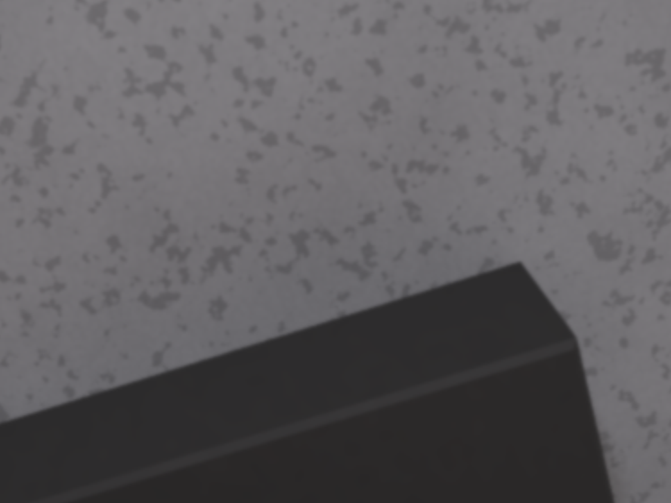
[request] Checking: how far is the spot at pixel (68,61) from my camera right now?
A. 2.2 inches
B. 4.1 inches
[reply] B
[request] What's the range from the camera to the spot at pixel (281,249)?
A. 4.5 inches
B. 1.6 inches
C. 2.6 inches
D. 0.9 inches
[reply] A
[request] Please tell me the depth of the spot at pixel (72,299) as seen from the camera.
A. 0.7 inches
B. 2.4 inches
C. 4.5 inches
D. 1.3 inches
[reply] C
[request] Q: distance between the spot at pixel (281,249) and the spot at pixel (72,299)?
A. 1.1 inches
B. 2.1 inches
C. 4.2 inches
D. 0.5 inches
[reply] A
